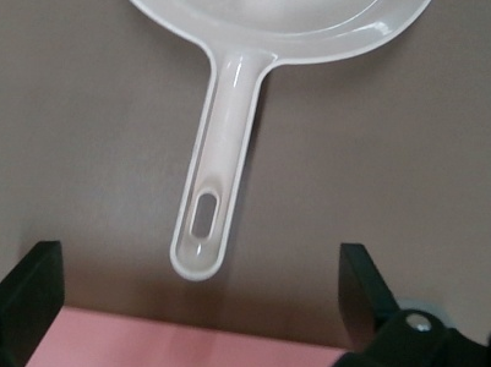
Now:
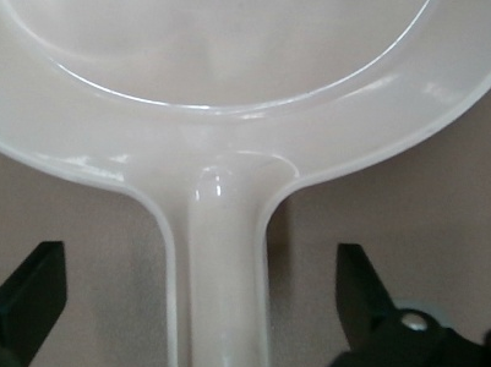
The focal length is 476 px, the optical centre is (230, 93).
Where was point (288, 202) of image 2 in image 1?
[266, 97]
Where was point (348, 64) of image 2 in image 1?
[322, 24]
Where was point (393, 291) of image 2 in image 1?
[312, 167]
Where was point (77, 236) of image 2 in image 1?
[134, 85]
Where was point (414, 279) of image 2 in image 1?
[326, 162]
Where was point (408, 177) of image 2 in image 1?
[339, 100]
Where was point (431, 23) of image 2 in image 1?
[374, 13]
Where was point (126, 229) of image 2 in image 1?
[165, 88]
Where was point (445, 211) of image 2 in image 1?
[354, 125]
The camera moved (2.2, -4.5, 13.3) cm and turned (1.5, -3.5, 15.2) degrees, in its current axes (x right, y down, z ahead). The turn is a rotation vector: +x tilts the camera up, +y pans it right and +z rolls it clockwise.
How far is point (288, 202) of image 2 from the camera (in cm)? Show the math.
Same point in image 1: (266, 97)
Lens distortion: small
Without the rotation = (266, 97) rotated by (-1.5, 3.5, -15.2) degrees = (297, 96)
Parallax in y = 96 − 202 = -106 px
Pixels from centre = 96 − 93 = 3 px
Depth = (focal length × move down − pixels from centre × move ahead) ÷ parallax = (476 × (-4.5) − 3 × 13.3) ÷ (-106) = (-2142 − 39.9) ÷ (-106) = -2181.9 ÷ (-106) = 20.6 cm
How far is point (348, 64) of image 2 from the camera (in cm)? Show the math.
Same point in image 1: (322, 24)
Lens distortion: small
Without the rotation = (322, 24) rotated by (-1.5, 3.5, -15.2) degrees = (332, 10)
Parallax in y = 10 − 64 = -54 px
Pixels from centre = 10 − 93 = -83 px
Depth = (focal length × move down − pixels from centre × move ahead) ÷ parallax = (476 × (-4.5) − (-83) × 13.3) ÷ (-54) = (-2142 − (-1103.9)) ÷ (-54) = -1038.1 ÷ (-54) = 19.2 cm
